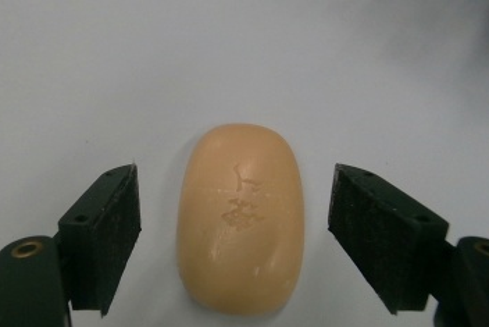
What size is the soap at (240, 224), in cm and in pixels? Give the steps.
Actual size ≈ 8.8 cm
Opposite edges: (240, 124), (240, 313)
Size in pixels = 313 − 124 = 189 px
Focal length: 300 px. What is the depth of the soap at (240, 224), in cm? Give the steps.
Depth = focal length × actual size ÷ size in pixels = 300 × 8.8 ÷ 189 = 14.0 cm
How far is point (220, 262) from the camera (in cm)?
12.5
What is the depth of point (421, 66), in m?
0.20
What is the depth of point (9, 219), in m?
0.16
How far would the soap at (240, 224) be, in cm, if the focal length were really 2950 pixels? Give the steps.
Depth = focal length × actual size ÷ size in pixels = 2950 × 8.8 ÷ 189 = 137.4 cm
